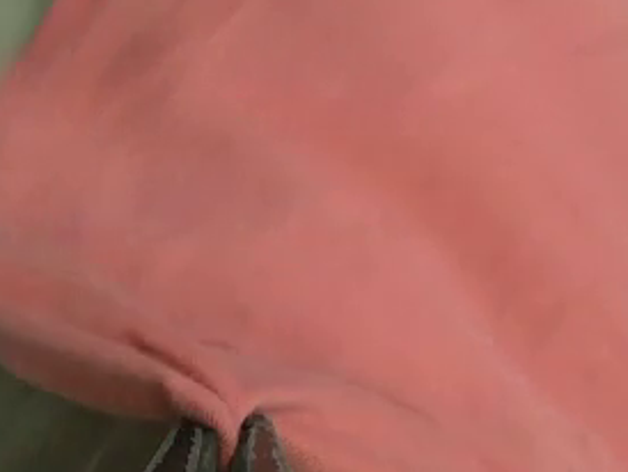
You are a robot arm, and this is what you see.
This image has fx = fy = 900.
For pixel (436, 166) versus pixel (207, 134), the deeper object is pixel (436, 166).
The range from the camera to pixel (450, 10) is 38.8 centimeters.
Depth comparison of pixel (532, 147) and pixel (296, 85): the farther is pixel (532, 147).
The camera depth at pixel (441, 69) is 37.2 centimeters.
The distance between the camera and pixel (546, 154) comes out to 39.6 centimeters.
